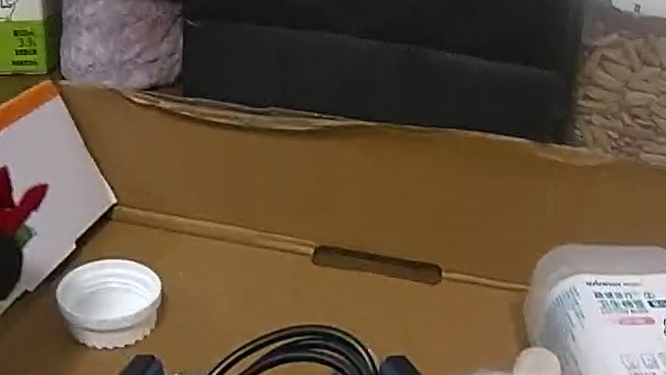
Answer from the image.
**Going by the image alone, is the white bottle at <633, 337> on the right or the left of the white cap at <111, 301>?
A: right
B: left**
A

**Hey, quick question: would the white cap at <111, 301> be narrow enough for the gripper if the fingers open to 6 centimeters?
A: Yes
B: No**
A

